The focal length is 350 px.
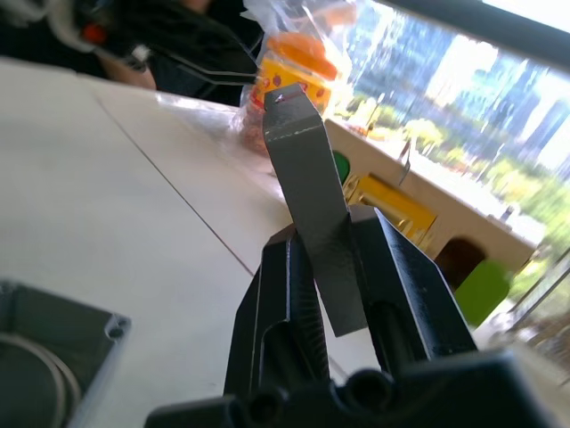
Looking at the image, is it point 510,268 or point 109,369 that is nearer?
point 109,369

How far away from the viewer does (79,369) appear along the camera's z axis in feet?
0.55

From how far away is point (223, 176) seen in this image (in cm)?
44.8

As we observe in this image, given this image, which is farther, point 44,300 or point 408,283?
point 44,300

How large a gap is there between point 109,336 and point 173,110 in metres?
0.42

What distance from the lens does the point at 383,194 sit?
34.7cm

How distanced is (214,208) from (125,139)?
124 mm

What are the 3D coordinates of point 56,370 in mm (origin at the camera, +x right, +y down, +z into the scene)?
(-107, 74, 162)

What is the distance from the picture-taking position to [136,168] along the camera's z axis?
13.63 inches

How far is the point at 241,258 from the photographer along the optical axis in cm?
32.8

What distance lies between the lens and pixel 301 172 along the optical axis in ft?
0.28

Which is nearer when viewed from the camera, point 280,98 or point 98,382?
point 280,98

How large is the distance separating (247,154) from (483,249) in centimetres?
38.0

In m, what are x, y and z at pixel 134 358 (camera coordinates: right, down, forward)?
(-0.083, 0.082, 0.193)

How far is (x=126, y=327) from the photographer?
20.1 cm

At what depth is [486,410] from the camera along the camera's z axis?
0.144ft

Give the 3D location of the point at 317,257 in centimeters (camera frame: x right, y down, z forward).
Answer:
(0.9, 1.2, 9.1)

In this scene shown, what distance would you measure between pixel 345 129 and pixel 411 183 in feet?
0.29

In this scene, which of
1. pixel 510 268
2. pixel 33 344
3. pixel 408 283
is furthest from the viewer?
pixel 510 268

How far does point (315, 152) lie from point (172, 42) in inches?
6.47

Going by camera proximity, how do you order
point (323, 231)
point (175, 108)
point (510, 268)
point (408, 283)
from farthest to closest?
point (175, 108) → point (510, 268) → point (323, 231) → point (408, 283)

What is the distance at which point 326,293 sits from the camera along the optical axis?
96mm

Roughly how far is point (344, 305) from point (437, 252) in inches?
10.54
